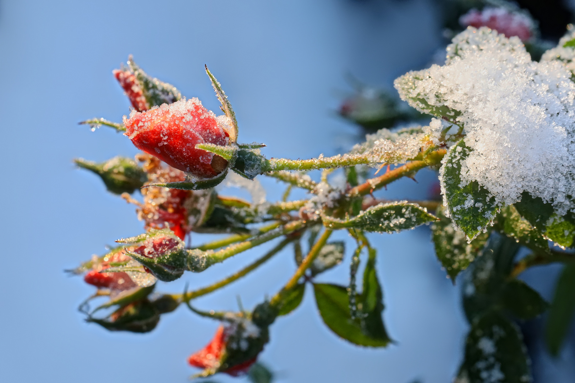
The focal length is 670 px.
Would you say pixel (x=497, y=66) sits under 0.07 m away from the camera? Nope.
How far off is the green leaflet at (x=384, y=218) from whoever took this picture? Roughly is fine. 14 cm.
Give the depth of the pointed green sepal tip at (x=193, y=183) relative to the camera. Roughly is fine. 13 cm.
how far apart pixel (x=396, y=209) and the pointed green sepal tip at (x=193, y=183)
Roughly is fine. 4 cm.
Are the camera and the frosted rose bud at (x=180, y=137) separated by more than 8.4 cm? Yep.
